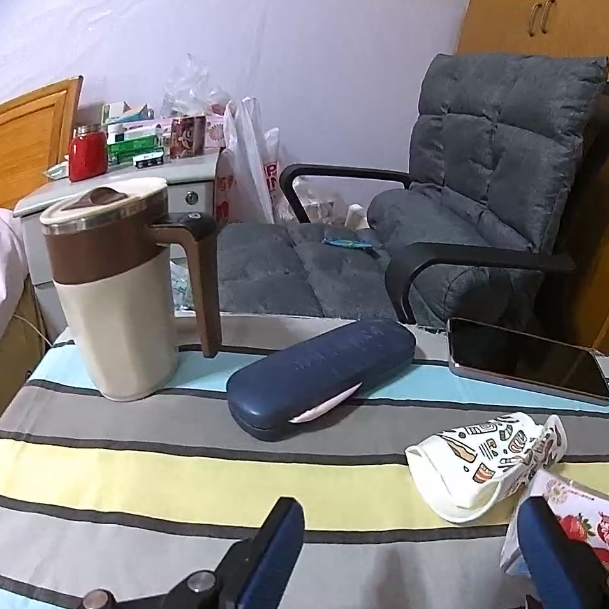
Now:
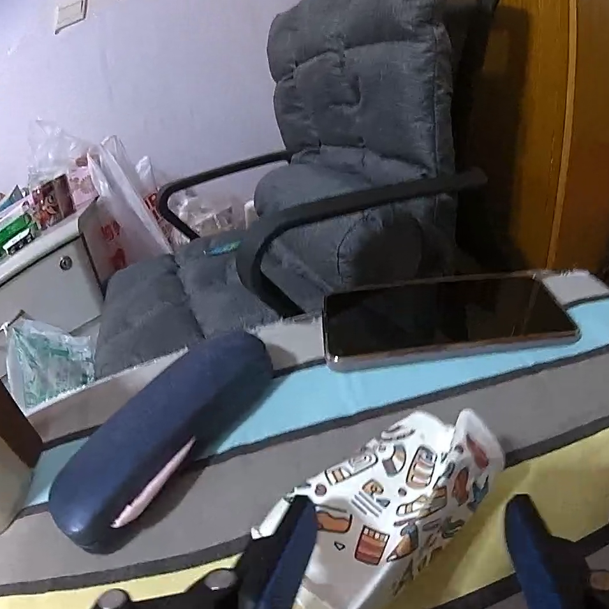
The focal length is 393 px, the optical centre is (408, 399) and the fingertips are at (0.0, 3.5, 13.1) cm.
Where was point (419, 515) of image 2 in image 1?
[514, 465]
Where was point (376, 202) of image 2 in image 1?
[499, 264]
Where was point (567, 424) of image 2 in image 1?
[593, 451]
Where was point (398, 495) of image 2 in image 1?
[503, 452]
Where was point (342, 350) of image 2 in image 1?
[461, 360]
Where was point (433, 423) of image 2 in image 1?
[529, 419]
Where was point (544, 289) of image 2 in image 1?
[595, 363]
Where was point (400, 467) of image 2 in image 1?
[507, 438]
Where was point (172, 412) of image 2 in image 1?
[352, 360]
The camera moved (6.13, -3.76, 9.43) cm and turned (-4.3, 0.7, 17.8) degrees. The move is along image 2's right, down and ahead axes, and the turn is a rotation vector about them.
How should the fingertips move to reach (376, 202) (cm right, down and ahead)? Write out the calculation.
Same point in image 1: (499, 264)
Lens distortion: too large to triangulate
Estimated depth ≈ 28.7 cm
Right of the camera ≈ -2.6 cm
Down from the camera ≈ -15.9 cm
Offset = (right, down, depth) - fingertips = (-2.6, -15.9, 28.7) - (0.0, 3.5, 13.1) = (-2.6, -19.4, 15.6) cm
Between the fingers? no
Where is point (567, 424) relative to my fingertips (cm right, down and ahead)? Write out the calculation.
Same point in image 1: (593, 451)
Lens distortion: noticeable, but triangulation still works here
Corrected for the turn = (593, 451) rotated by (4.3, -0.7, -17.8) degrees = (589, 364)
Parallax in y = 364 - 424 = -60 px
Pixels from centre = 364 - 399 = -35 px
Depth = (focal length × move down - pixels from centre × move ahead) / parallax = (393 × (-3.76) - (-35) × 9.43) / (-60) = (-1477.68 - (-330.05)) / (-60) = -1147.63 / (-60) = 19.1 cm
Right of the camera ≈ 8.3 cm
Down from the camera ≈ 1.3 cm
Offset = (right, down, depth) - fingertips = (8.3, 1.3, 19.1) - (0.0, 3.5, 13.1) = (8.3, -2.2, 6.0) cm
Between the fingers? no
